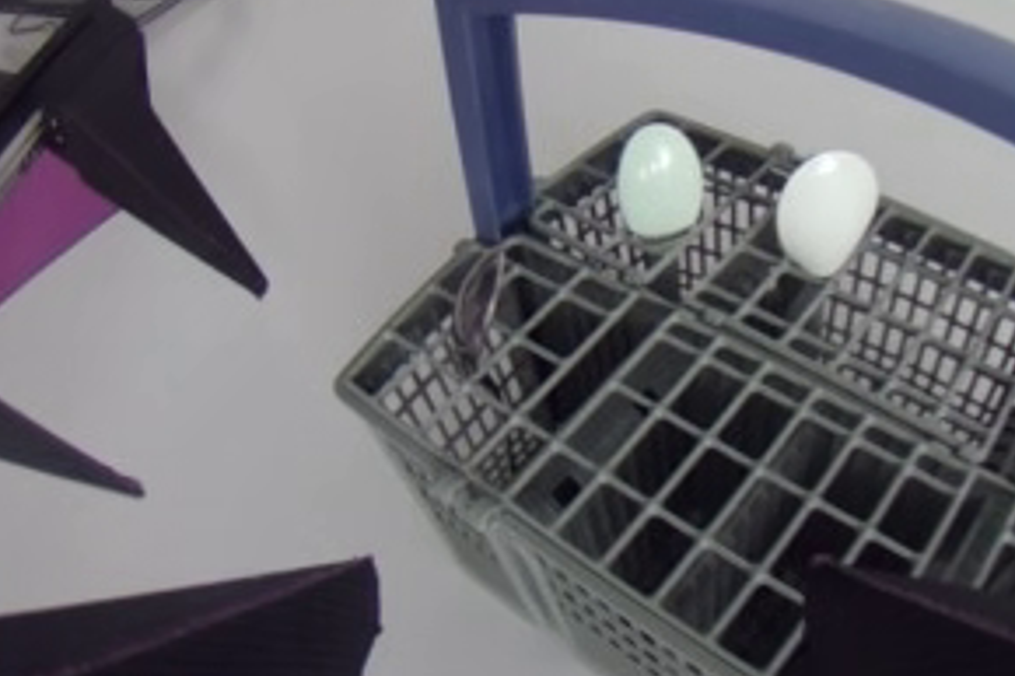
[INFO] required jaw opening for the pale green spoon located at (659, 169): 1 inch
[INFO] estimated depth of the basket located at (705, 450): 7 inches
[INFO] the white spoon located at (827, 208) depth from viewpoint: 7 inches
